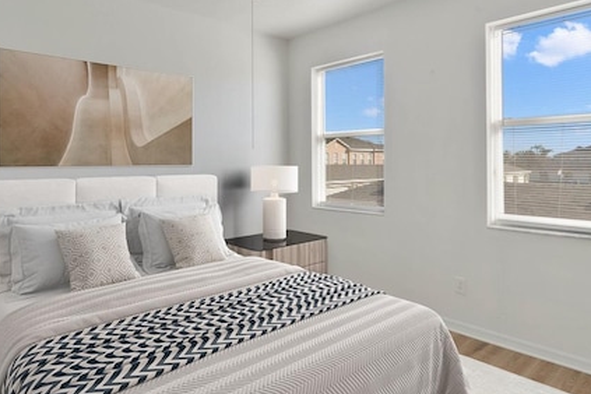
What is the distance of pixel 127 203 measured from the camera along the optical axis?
119 inches

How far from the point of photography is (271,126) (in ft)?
14.7

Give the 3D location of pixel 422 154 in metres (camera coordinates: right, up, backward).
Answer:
(1.07, 0.38, -3.62)

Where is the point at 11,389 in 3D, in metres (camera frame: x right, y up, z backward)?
(-1.03, -0.69, -1.45)

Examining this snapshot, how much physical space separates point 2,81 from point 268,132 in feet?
8.45

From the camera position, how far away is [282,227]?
3.86 meters

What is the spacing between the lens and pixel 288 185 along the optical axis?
149 inches

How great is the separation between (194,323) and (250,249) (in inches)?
68.4

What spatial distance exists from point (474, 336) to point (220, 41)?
337 cm

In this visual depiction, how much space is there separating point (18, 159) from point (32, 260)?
88cm

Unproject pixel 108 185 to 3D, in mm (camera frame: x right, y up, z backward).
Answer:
(-1450, 93, -3014)

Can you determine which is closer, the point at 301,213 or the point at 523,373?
the point at 523,373

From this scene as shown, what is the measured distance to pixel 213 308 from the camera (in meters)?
1.99

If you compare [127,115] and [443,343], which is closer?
[443,343]

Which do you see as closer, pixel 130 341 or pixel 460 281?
pixel 130 341

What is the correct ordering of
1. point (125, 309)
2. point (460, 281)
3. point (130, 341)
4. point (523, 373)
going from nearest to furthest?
point (130, 341), point (125, 309), point (523, 373), point (460, 281)

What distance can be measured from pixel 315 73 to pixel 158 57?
176 cm

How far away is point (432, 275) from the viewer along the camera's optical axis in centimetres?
366

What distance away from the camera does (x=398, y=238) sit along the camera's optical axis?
151 inches

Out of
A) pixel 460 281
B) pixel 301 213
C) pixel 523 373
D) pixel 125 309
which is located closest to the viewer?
pixel 125 309

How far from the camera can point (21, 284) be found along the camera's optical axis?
7.36ft

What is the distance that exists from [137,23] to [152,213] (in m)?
1.66

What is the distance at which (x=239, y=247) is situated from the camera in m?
3.64
